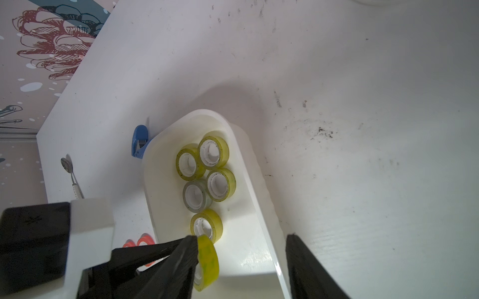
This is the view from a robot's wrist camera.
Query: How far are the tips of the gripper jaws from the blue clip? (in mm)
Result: Right now, the blue clip is 302mm from the gripper tips.
